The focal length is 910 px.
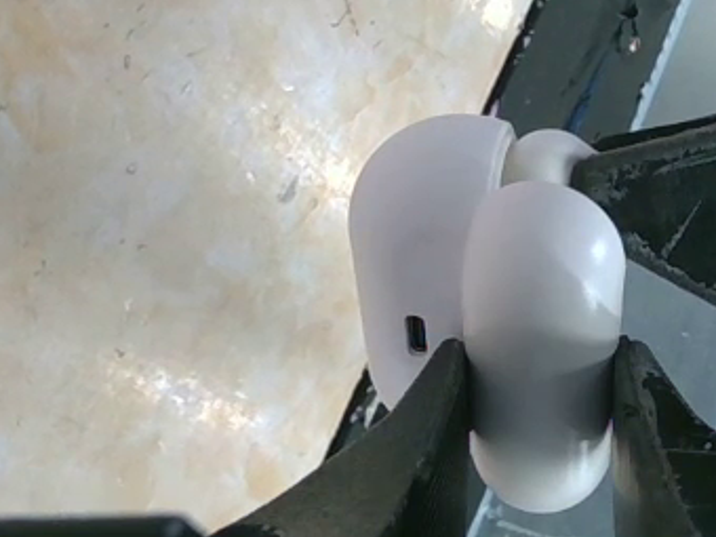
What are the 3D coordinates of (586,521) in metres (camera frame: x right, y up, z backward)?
(0.140, -0.155, -0.544)

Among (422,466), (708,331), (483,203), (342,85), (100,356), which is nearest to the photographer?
(422,466)

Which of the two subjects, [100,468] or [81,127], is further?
[100,468]

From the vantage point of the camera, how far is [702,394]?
678mm

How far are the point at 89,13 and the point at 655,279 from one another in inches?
16.08

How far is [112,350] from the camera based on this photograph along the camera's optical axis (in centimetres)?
27.5

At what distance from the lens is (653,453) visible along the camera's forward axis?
3.79 inches

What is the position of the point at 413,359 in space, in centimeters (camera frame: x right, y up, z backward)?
(1.0, -1.5, -15.2)

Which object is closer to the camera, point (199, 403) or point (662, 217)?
point (662, 217)

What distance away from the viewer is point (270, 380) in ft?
1.064

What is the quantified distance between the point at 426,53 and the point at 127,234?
0.137m

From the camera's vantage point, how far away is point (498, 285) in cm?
12.7

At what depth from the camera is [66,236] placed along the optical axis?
10.03 inches

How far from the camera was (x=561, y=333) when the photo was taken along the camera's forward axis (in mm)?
126

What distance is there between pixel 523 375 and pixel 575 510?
17.01 inches

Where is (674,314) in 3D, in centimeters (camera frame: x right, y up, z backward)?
(21.7, -3.2, -59.7)

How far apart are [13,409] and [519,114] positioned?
23.6 centimetres

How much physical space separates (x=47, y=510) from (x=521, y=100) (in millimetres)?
244

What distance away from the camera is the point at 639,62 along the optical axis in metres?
0.465

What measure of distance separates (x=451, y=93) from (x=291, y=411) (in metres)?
0.137

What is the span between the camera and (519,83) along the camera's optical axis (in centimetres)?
39.2

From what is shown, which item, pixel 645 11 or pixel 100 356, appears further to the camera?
pixel 645 11

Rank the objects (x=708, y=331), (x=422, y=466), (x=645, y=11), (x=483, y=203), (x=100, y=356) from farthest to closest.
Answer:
(x=708, y=331) → (x=645, y=11) → (x=100, y=356) → (x=483, y=203) → (x=422, y=466)
